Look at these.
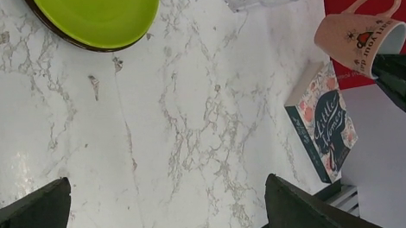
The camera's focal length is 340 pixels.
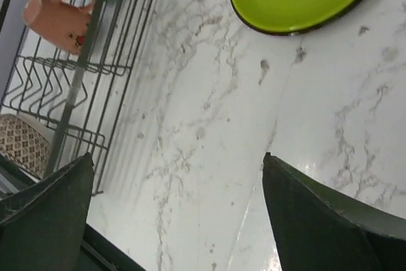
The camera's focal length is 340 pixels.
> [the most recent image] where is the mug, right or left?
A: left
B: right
A
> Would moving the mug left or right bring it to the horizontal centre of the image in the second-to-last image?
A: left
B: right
A
